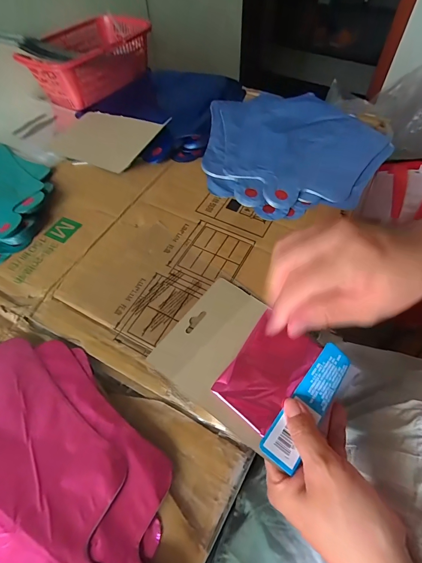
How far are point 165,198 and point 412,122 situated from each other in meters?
1.70

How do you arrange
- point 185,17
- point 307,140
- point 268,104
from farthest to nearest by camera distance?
point 185,17, point 268,104, point 307,140

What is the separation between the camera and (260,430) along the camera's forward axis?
0.25m

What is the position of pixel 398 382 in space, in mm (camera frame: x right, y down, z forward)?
(212, 115, 356)

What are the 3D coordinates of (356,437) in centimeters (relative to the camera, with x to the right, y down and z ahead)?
(14.4, 15.4, 30.9)

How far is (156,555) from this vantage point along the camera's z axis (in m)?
0.21

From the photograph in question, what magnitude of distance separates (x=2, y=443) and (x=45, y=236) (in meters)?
0.22

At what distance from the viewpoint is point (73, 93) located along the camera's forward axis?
51.6cm

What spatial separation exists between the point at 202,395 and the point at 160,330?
73mm

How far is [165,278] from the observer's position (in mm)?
332

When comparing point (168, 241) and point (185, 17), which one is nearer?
point (168, 241)

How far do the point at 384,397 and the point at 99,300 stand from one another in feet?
1.05

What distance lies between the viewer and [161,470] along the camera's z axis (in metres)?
0.23

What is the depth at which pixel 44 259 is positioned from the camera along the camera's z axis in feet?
1.15

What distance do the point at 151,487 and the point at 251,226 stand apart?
0.27m

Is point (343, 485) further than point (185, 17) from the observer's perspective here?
No

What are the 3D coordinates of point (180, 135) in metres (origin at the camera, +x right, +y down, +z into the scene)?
(-0.044, -0.209, 0.449)

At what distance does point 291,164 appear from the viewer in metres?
0.42

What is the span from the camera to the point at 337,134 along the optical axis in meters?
0.46

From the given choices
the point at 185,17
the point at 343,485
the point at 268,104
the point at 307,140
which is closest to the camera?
the point at 343,485

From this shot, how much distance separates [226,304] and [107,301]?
12.1cm

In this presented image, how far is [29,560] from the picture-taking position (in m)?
0.20

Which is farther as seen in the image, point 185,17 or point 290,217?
point 185,17
